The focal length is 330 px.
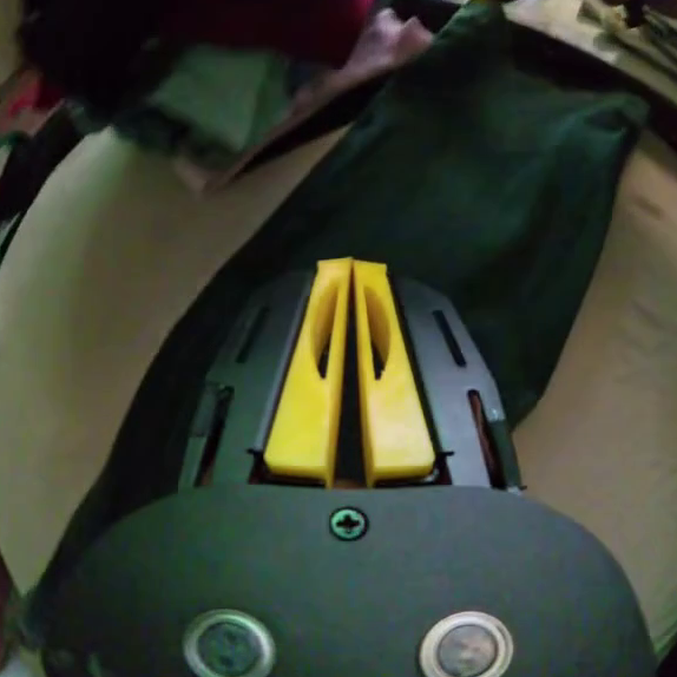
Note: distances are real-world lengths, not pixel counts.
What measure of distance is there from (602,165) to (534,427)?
28.2 cm

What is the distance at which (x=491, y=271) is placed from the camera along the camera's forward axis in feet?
0.906

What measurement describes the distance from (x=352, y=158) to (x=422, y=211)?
0.099m

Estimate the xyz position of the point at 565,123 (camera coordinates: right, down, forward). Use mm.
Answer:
(267, -236, 270)

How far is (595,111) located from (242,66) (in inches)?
15.82

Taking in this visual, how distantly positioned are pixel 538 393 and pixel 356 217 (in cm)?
23.8

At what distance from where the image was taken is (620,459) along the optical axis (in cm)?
23.5

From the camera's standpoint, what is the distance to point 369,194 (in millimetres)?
312

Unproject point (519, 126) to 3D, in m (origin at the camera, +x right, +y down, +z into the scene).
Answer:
(0.208, -0.231, 0.287)

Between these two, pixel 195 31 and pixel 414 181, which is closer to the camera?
pixel 195 31

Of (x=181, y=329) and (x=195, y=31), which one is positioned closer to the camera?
(x=195, y=31)

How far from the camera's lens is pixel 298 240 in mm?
321

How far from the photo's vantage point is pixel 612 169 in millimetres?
251

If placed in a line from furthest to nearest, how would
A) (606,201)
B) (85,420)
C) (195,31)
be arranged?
(85,420), (606,201), (195,31)

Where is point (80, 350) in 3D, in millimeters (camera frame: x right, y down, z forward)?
(-348, 34, 375)

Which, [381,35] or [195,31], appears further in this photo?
[381,35]

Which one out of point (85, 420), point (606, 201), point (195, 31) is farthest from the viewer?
point (85, 420)

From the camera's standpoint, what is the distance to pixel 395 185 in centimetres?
30.8

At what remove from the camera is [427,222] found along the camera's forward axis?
29.6 centimetres

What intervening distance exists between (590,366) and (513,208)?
0.169m

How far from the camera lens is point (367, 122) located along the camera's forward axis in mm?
317

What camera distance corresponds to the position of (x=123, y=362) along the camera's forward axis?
356 millimetres

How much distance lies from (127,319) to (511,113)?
1.724 feet
